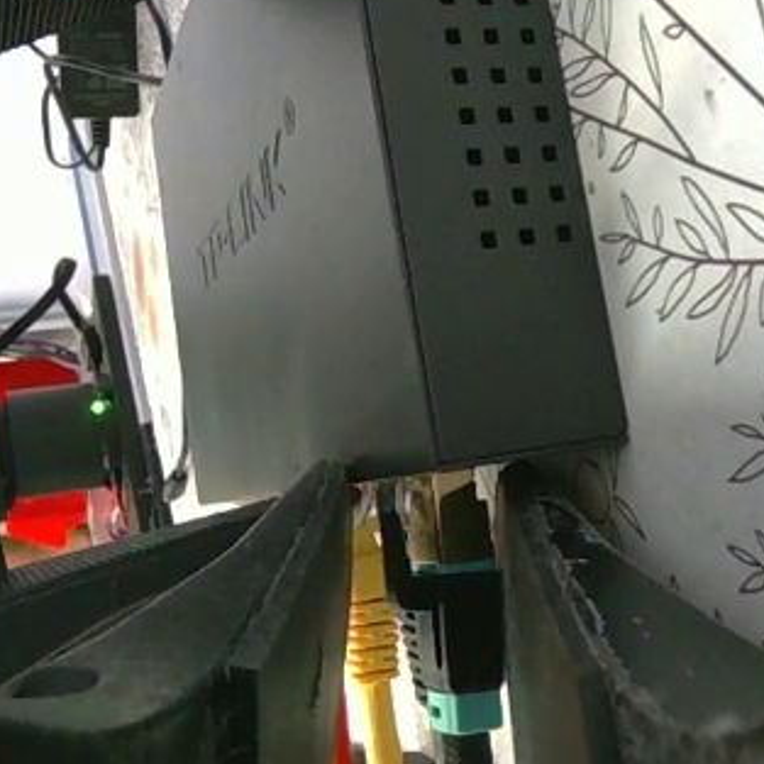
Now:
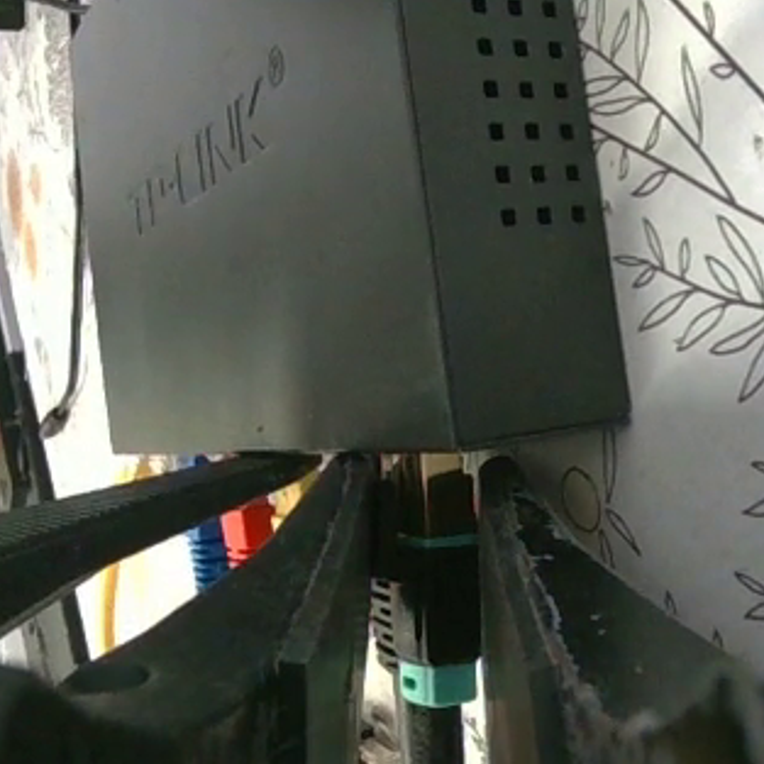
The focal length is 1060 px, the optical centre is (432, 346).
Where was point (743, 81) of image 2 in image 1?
[691, 38]
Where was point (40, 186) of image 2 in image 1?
[157, 260]
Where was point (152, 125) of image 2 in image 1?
[208, 169]
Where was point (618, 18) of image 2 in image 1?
out of view
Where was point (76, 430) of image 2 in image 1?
[194, 490]
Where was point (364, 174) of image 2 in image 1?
[352, 173]
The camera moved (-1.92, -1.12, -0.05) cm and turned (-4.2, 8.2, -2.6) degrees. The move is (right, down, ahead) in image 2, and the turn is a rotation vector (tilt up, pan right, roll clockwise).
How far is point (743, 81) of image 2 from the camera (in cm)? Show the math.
Match in image 1: (691, 38)
Lens distortion: small
Corrected for the turn = (691, 38) rotated by (4.2, -8.2, 2.6) degrees = (554, -31)
Parallax in x = 554 - 743 = -189 px
Pixels from centre = 554 - 432 = 122 px
Depth = (focal length * move right - pixels from centre * move ahead) / parallax = (1060 * (-1.92) - 122 * (-0.05)) / (-189) = (-2035.2 - (-6.1)) / (-189) = -2029.1 / (-189) = 10.7 cm
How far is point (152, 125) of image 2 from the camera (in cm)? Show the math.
Match in image 1: (208, 169)
Lens distortion: small
Corrected for the turn = (208, 169) rotated by (4.2, -8.2, 2.6) degrees = (49, 64)
Parallax in x = 49 - 152 = -103 px
Pixels from centre = 49 - 432 = -383 px
Depth = (focal length * move right - pixels from centre * move ahead) / parallax = (1060 * (-1.92) - (-383) * (-0.05)) / (-103) = (-2035.2 - 19.15) / (-103) = -2054.35 / (-103) = 19.9 cm
